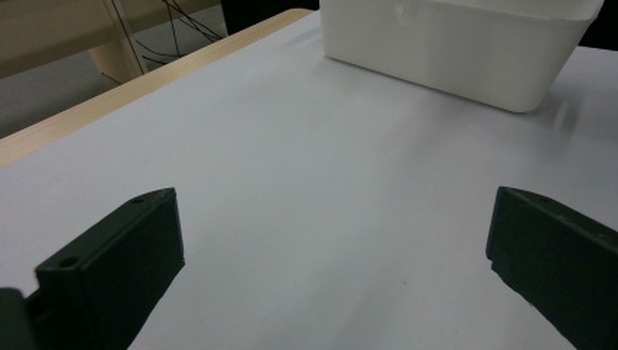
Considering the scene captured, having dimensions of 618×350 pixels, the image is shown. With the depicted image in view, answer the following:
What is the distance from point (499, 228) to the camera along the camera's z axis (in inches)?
3.52

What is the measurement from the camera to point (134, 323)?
2.71 inches

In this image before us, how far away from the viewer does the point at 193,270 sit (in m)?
0.21

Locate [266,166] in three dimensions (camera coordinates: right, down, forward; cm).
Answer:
(-3.9, -0.8, 28.5)

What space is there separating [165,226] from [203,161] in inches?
8.76

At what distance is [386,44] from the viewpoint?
0.36 m

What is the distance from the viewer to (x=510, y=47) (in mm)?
286

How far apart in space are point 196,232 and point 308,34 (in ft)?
1.29

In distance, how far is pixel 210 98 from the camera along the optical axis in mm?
374

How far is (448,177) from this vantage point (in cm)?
27.0

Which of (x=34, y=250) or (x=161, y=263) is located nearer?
(x=161, y=263)

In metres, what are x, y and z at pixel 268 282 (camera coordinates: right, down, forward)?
(-0.026, 0.069, 0.205)

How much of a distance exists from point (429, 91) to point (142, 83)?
0.39 meters

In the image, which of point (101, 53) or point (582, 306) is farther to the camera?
point (101, 53)

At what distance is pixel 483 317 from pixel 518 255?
12.9cm

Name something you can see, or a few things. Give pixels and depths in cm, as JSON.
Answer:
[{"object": "white plastic bin", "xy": [454, 50], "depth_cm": 31.8}]

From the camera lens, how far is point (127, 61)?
156.6 centimetres

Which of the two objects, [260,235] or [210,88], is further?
[210,88]
